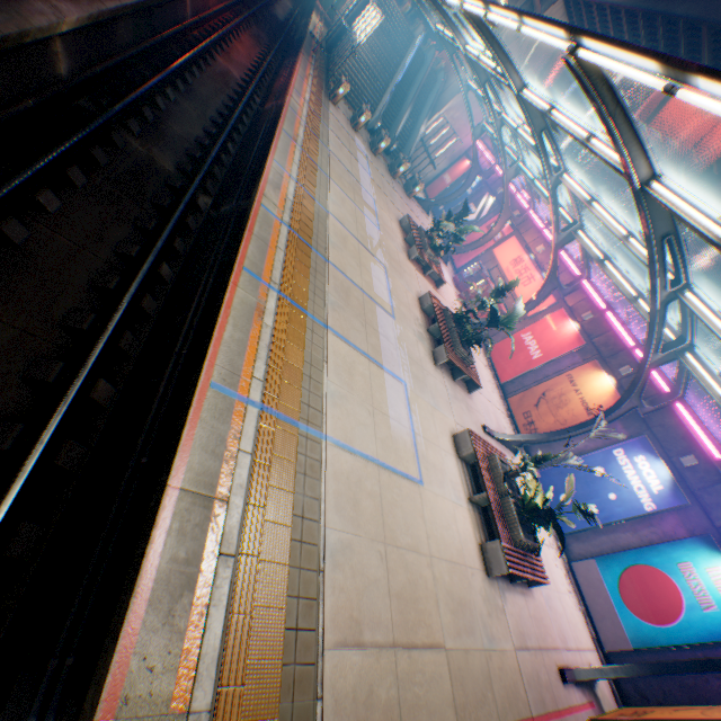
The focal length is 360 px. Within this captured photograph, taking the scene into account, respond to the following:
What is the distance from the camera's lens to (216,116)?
1253cm

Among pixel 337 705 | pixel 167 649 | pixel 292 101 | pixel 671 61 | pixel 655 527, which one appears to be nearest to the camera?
pixel 167 649

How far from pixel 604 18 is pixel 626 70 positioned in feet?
96.8

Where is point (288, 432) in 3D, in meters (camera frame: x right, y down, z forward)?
(-1.22, 1.22, 6.17)

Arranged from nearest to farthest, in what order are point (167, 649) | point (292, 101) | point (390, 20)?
point (167, 649) → point (292, 101) → point (390, 20)

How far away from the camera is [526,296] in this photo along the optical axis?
20.4m

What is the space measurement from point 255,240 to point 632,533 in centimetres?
1567

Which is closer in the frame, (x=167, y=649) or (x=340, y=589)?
(x=167, y=649)

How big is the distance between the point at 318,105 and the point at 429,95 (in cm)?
1890

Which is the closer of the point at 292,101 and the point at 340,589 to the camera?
the point at 340,589

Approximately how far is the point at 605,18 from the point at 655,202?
89.8ft

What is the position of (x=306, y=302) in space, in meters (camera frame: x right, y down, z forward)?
(-1.29, -1.40, 8.67)

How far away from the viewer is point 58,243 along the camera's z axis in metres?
5.98

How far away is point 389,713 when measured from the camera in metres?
5.01

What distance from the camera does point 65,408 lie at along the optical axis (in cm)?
462

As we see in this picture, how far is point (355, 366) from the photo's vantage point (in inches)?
351

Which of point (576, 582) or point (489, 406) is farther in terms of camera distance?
point (489, 406)

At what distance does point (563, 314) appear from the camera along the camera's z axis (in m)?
18.5

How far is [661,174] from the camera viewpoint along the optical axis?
79.5 ft

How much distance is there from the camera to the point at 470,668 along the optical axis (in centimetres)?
675

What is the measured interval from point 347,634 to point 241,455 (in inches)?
116

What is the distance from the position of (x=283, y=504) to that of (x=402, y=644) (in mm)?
3061

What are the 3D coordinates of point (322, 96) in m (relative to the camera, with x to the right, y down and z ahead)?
(-2.24, -15.68, 21.39)
